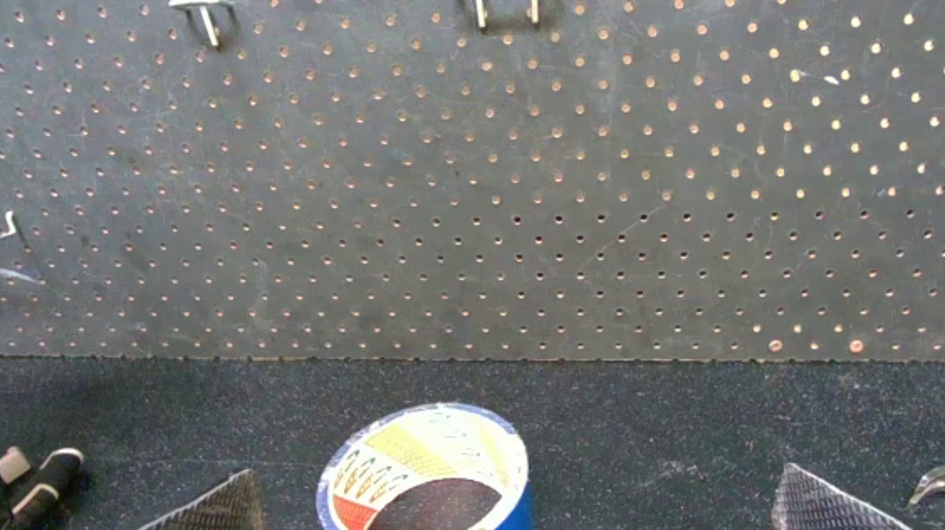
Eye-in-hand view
The lateral offset of the tape roll from the gripper fingertips is five centimetres to the left.
Measured left/right from the fingertips, the pegboard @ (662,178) sits eight centimetres to the right.
Depth-wise, along the approach, the pegboard lies in front of the fingers by twenty-four centimetres.
